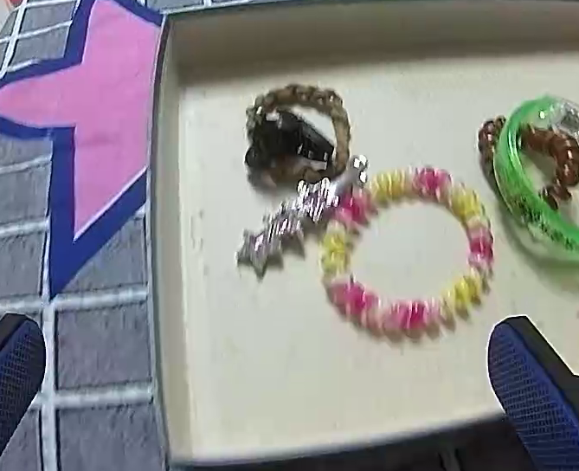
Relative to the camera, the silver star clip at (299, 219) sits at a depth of 20.7 cm.
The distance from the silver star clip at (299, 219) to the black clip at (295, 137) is 3.5 cm.
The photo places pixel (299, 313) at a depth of 19.0 cm.
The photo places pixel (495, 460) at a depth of 15.8 cm.
